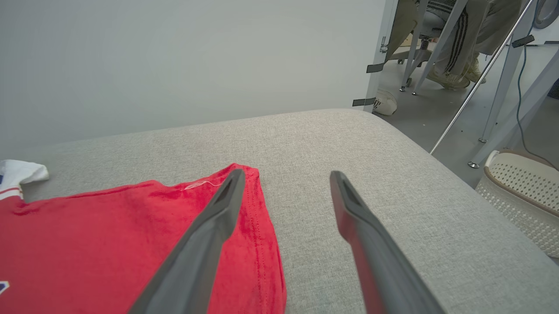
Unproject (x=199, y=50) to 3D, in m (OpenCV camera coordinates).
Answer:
(-0.183, -0.241, 0.486)

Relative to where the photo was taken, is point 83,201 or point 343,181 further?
point 83,201

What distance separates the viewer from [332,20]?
482 millimetres

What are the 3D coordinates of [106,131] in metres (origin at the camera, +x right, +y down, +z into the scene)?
(-0.473, -0.066, 0.574)

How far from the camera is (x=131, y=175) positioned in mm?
267

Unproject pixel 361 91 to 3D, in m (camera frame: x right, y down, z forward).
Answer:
(0.231, -0.180, 0.599)

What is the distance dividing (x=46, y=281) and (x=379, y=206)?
0.31 metres

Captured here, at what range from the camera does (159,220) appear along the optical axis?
0.21m

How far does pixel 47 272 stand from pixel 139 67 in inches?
18.21

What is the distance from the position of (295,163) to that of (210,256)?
0.711 ft

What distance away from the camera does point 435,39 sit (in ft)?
4.31

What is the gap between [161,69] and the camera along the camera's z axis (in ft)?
1.64

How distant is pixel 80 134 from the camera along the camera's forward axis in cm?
56.9

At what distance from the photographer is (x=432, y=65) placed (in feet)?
4.21

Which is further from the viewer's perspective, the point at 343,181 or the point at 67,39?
the point at 67,39

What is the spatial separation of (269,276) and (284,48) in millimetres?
488

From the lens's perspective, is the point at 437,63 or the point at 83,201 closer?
the point at 83,201

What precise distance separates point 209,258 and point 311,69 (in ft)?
1.80

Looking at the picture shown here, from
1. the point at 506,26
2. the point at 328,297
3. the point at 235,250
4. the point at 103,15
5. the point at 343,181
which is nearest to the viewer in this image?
the point at 343,181

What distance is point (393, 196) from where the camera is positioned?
0.23 metres

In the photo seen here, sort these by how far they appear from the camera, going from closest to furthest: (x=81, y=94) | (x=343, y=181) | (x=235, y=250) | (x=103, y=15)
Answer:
(x=343, y=181), (x=235, y=250), (x=103, y=15), (x=81, y=94)

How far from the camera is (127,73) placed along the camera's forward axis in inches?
19.41

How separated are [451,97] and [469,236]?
58.98 inches
